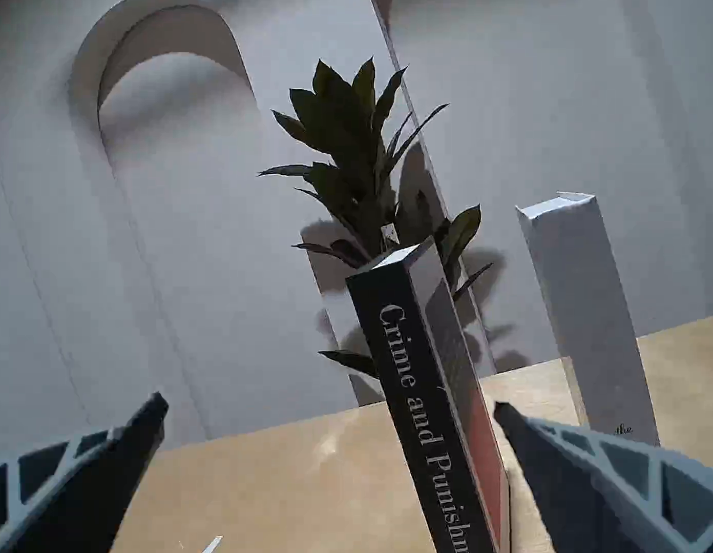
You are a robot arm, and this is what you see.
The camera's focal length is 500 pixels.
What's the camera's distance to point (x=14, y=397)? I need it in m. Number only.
1.755

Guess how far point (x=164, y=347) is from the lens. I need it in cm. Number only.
209.3

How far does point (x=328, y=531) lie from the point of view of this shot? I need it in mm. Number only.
520

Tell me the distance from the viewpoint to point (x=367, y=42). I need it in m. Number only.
1.613

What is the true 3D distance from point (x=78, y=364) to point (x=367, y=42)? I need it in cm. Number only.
174.1

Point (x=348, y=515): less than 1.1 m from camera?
Yes

